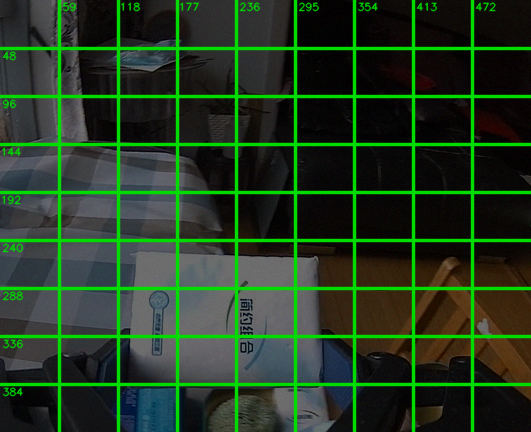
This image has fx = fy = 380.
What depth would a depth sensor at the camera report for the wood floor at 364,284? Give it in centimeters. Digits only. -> 115.5
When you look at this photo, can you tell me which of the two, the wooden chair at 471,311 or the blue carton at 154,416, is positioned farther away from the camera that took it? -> wooden chair
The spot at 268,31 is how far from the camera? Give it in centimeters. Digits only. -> 116.2
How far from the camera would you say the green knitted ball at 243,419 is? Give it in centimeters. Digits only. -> 29.9
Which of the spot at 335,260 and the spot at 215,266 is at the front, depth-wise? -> spot at 215,266
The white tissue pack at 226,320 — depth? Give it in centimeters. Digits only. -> 11.7
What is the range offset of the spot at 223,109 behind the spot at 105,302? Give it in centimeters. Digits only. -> 75.2
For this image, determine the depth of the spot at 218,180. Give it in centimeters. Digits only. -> 126.2
